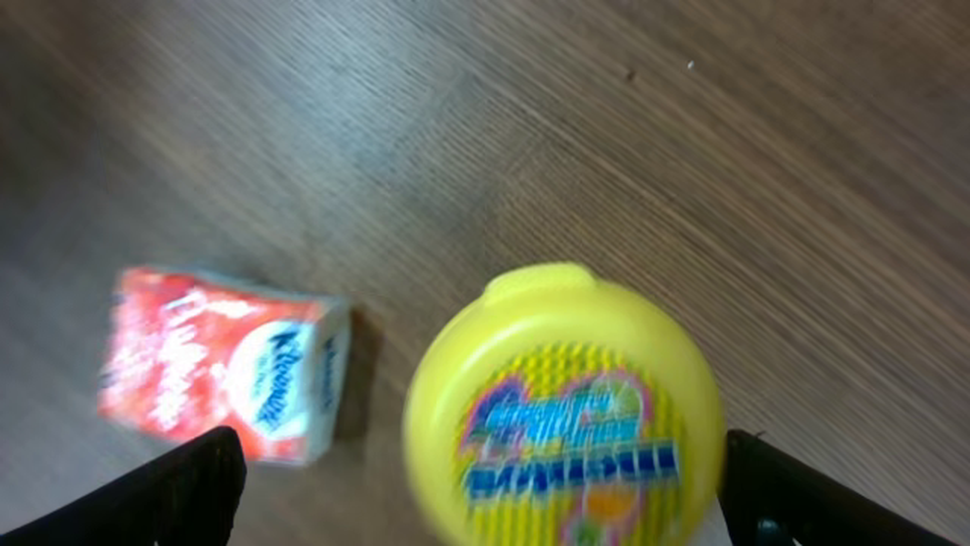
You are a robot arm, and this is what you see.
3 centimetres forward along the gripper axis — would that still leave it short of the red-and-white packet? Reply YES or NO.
YES

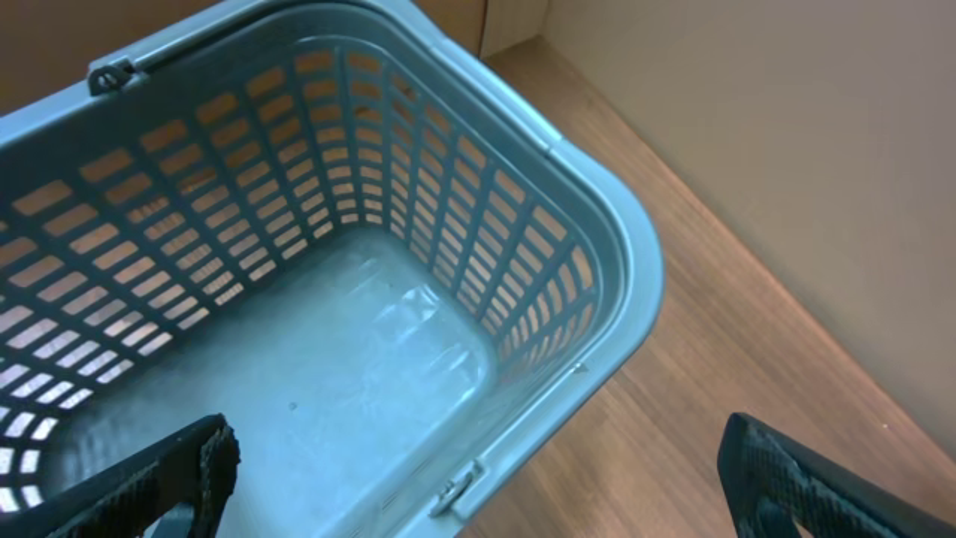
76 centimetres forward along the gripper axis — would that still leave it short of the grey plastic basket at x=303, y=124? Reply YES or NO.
NO

